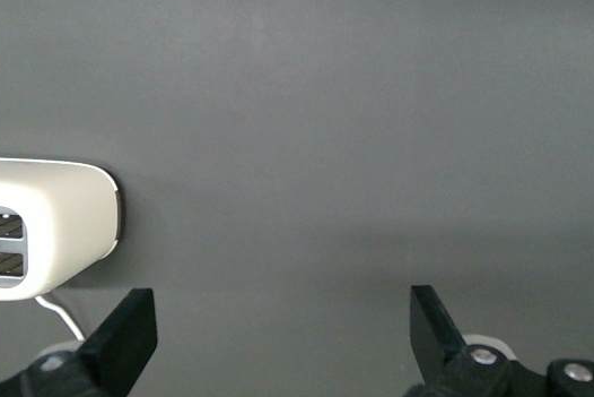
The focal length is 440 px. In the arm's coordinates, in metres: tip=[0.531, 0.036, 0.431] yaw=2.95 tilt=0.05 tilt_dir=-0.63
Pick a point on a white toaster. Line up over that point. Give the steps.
White toaster: at (26, 224)
Going straight down, the gripper lands at: (318, 173)
Offset right in the picture ≈ -0.297 m
Offset up in the picture ≈ -0.028 m
Picture right, in the arm's axes = (cos(yaw), sin(yaw)) = (cos(2.95), sin(2.95)) = (-0.982, 0.190)
Picture up, in the arm's axes = (-sin(yaw), cos(yaw)) = (-0.190, -0.982)
Move = offset right × picture right + offset up × picture up = -0.297 × (-0.982, 0.190) + (-0.028) × (-0.190, -0.982) = (0.297, -0.029) m
Goal = tip + move = (0.531, 0.036) + (0.297, -0.029) = (0.828, 0.007) m
Length of the move = √(0.297² + (-0.029)²) = 0.298 m
Lined up already (within 0.02 m)? 0.298 ≥ 0.02, so no
